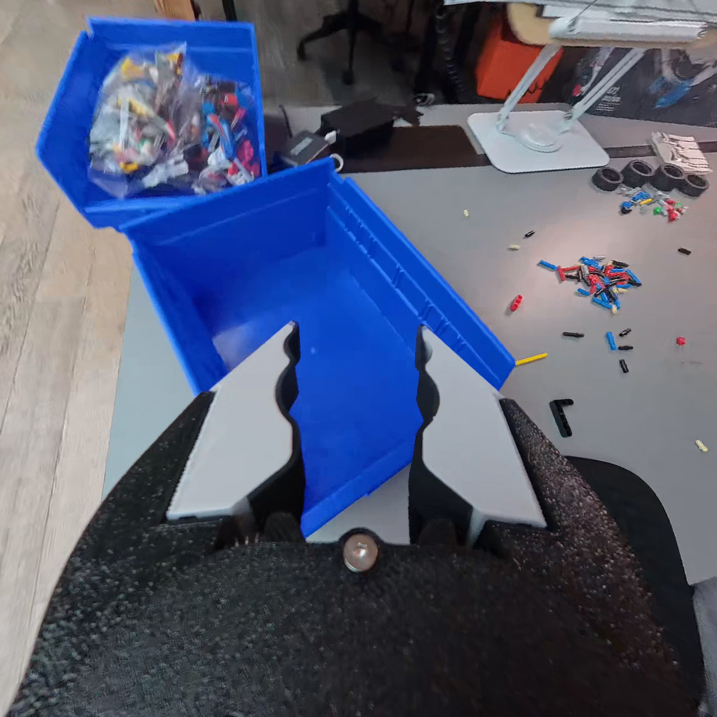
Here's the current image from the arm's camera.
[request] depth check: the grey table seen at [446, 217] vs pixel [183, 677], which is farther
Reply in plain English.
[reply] The more distant is the grey table seen at [446, 217].
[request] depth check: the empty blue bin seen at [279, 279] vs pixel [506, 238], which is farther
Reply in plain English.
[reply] The more distant is pixel [506, 238].
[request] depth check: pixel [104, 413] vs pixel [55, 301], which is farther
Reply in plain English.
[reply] The more distant is pixel [55, 301].
